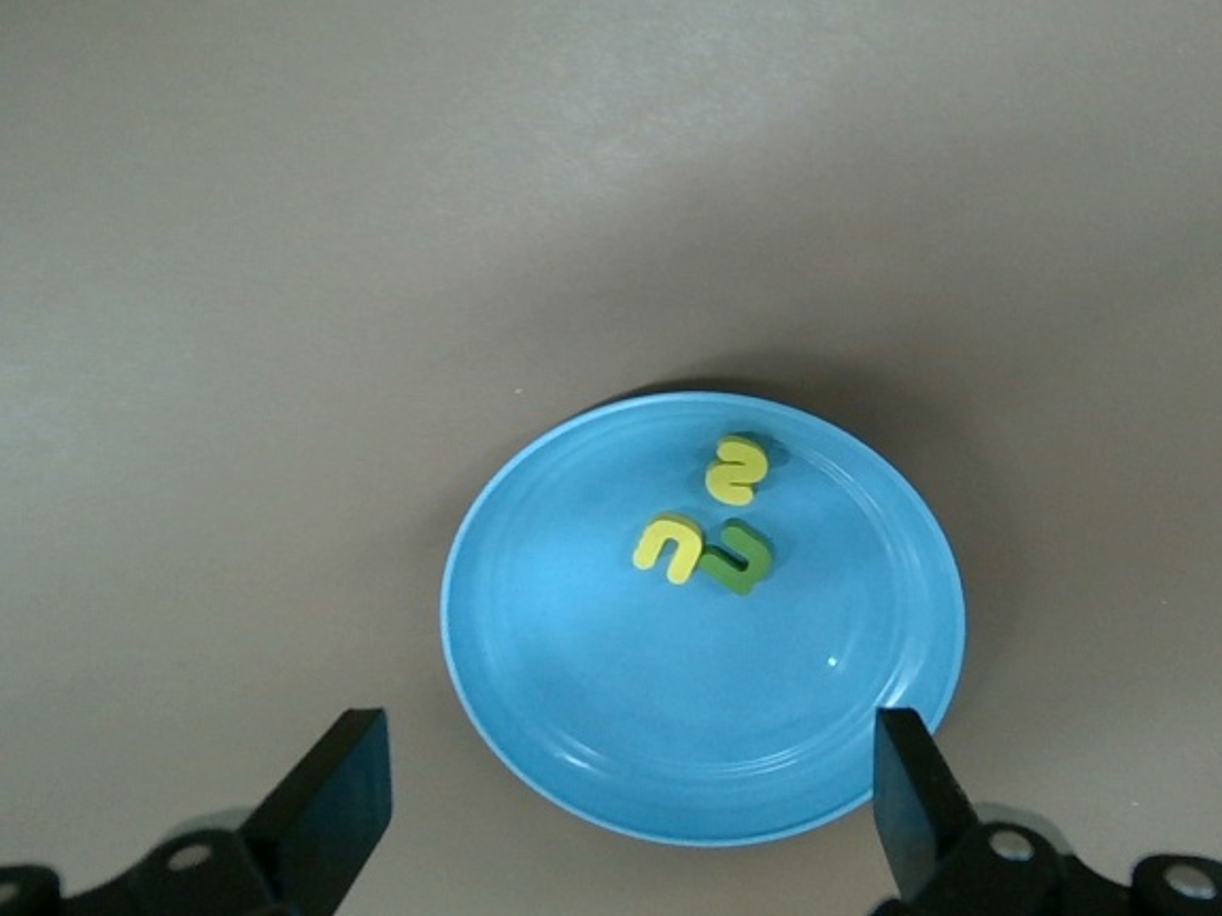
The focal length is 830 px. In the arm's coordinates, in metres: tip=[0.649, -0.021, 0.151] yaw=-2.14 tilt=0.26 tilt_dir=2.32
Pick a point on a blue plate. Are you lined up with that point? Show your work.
Blue plate: at (691, 713)
Where the gripper would land: (685, 448)
Offset right in the image ≈ 0.002 m
Offset up in the image ≈ -0.116 m
Image right, in the arm's axes = (cos(yaw), sin(yaw)) = (cos(-2.14), sin(-2.14)) = (-0.539, -0.842)
Image up, in the arm's axes = (-sin(yaw), cos(yaw)) = (0.842, -0.539)
Move = offset right × image right + offset up × image up = 0.002 × (-0.539, -0.842) + (-0.116) × (0.842, -0.539) = (-0.099, 0.061) m
Target = tip + move = (0.649, -0.021) + (-0.099, 0.061) = (0.550, 0.040) m
Length of the move = √((-0.099)² + 0.061²) = 0.116 m
Lined up (within 0.02 m)? 0.116 ≥ 0.02, so no
